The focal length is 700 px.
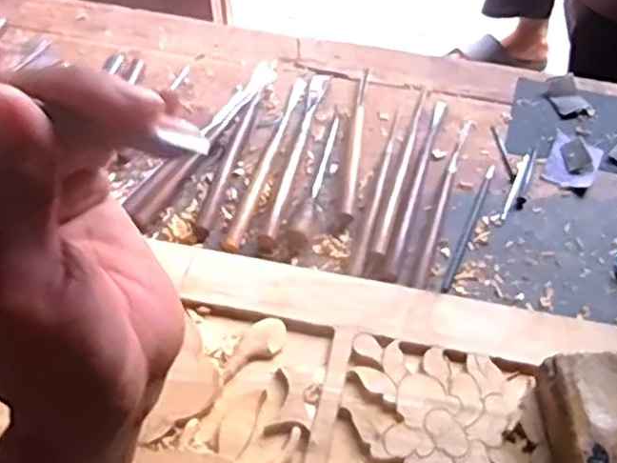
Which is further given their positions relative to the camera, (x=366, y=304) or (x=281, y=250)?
(x=281, y=250)

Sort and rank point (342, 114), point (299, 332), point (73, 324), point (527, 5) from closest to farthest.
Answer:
point (73, 324) → point (299, 332) → point (342, 114) → point (527, 5)

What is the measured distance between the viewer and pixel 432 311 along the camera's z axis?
59.3 centimetres

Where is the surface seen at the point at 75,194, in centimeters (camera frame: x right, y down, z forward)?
(-9.0, -1.5, 28.5)

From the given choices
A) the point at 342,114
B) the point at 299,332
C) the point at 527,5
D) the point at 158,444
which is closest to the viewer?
the point at 158,444

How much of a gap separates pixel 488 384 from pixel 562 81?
0.45 metres

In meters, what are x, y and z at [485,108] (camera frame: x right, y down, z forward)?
(0.210, -0.147, 0.814)

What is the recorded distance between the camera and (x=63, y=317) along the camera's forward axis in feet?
0.75

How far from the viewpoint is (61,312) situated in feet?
0.75

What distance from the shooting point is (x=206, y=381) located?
0.57m

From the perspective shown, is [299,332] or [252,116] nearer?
[299,332]

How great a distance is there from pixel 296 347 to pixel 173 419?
0.348 ft

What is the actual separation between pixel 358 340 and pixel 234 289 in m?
0.12

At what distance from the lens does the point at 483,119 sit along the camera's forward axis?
2.626 ft

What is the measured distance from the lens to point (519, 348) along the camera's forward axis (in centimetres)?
56.6

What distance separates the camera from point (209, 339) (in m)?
0.59

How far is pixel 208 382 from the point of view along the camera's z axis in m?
0.57

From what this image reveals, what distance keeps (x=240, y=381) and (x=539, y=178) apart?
1.285ft

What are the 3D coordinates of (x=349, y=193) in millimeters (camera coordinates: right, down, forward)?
(44, -40, 736)

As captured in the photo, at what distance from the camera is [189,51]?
34.43 inches

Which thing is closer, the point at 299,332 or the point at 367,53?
the point at 299,332

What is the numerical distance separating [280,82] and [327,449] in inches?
17.85

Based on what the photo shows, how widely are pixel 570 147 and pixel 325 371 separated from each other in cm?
39.7
